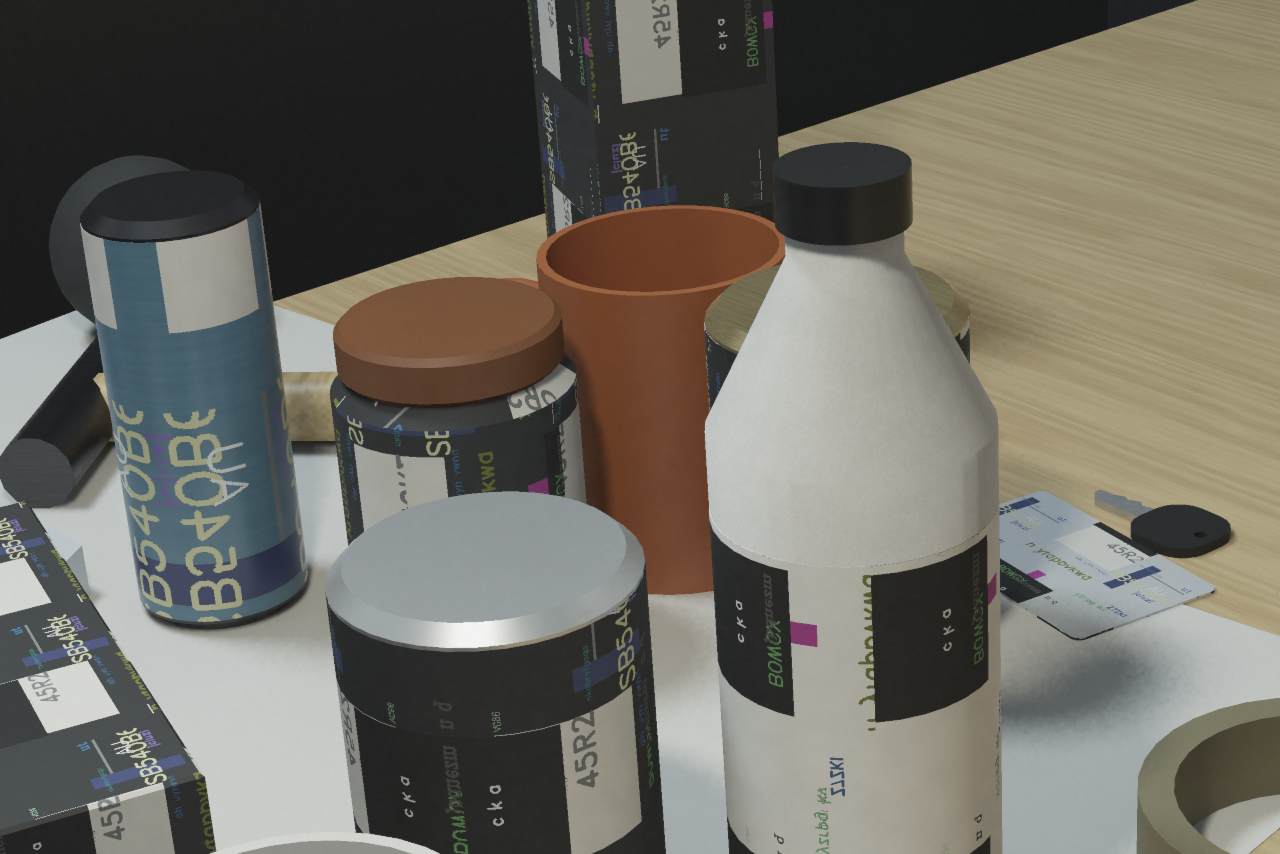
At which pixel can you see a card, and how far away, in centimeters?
(1083, 569), 82.0 centimeters

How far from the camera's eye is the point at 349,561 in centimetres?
61.4

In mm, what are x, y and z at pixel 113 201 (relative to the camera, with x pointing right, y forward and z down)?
(-155, 785, -67)

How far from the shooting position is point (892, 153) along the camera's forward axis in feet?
1.89

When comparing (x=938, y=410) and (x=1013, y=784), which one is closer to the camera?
(x=938, y=410)

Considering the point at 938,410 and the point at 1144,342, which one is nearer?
the point at 938,410

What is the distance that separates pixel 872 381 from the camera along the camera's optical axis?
0.57m

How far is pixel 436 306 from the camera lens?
772 millimetres

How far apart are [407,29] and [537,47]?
44.4cm

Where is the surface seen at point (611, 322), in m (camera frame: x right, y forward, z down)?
(-0.008, 0.790, -0.031)

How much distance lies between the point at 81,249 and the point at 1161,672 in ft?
1.51

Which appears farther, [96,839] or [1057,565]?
[1057,565]

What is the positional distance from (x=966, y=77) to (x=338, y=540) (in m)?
0.53

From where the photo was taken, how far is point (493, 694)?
0.59 meters

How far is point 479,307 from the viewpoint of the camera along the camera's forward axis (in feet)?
2.52

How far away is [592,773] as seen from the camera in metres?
0.60

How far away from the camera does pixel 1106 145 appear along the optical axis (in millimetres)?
1187

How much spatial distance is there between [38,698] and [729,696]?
15.6 cm

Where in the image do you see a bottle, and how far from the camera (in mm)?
(855, 540), 573 mm
